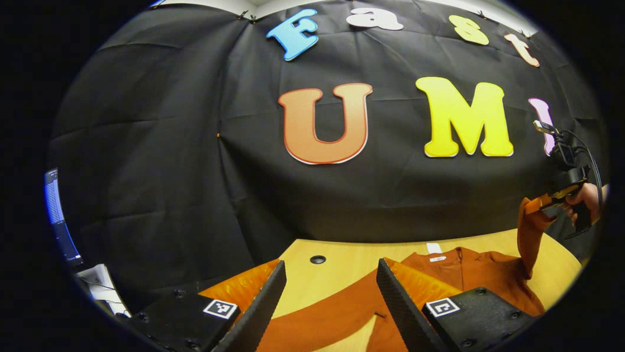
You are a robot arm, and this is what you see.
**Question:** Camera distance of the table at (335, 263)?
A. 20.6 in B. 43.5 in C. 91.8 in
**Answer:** A

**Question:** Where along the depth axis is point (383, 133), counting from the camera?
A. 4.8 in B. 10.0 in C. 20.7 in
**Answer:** C

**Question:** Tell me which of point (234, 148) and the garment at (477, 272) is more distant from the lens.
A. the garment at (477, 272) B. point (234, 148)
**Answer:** B

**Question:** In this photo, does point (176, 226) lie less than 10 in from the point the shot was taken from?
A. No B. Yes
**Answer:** A

